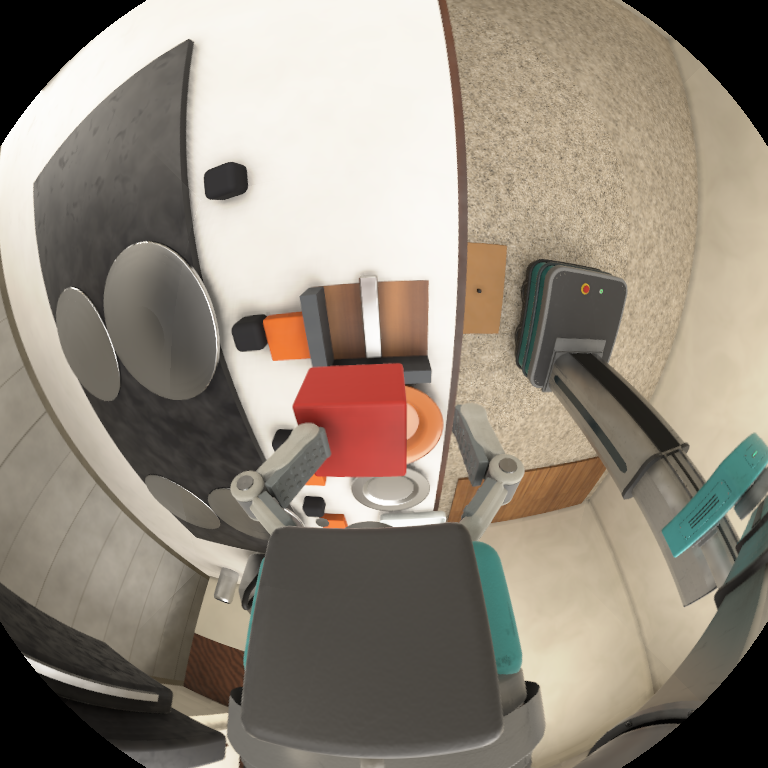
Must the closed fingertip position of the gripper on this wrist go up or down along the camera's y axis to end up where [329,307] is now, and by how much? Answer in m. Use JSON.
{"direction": "up", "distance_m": 0.097}

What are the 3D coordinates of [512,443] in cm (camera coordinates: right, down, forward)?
(88.2, 40.9, 169.7)

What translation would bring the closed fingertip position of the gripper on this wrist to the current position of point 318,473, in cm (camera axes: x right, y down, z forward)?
(-3.3, 3.0, 1.8)

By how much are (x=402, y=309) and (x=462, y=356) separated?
3.728 ft

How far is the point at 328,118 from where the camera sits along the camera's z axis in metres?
0.17

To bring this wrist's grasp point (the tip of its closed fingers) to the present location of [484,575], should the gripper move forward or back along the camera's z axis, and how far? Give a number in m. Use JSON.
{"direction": "back", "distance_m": 0.075}

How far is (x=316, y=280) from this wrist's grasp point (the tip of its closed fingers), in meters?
0.20

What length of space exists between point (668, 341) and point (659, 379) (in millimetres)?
351

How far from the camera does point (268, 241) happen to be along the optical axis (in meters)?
0.23

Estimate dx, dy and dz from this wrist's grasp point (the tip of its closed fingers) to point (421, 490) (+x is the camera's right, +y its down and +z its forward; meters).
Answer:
(0.065, 0.161, 0.312)

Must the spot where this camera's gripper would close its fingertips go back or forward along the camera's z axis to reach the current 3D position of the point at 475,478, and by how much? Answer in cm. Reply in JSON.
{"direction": "back", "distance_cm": 2.7}

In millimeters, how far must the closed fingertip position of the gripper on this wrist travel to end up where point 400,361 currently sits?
180

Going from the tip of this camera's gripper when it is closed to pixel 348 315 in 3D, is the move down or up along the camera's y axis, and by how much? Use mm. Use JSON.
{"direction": "up", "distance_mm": 89}

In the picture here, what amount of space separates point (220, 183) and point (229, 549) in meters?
0.97

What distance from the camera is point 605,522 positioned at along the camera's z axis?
190.8 centimetres

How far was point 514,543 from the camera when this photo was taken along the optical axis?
206.0cm

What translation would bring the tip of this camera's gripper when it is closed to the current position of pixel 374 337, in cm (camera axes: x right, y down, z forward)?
(-0.8, -6.6, 16.4)

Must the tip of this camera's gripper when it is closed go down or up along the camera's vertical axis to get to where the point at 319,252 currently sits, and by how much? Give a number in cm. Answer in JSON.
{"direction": "up", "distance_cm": 14.7}

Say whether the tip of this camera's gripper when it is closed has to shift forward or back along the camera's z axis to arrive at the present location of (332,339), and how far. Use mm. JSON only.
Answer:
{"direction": "forward", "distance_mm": 174}

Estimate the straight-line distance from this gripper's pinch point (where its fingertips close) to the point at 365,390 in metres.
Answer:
0.02
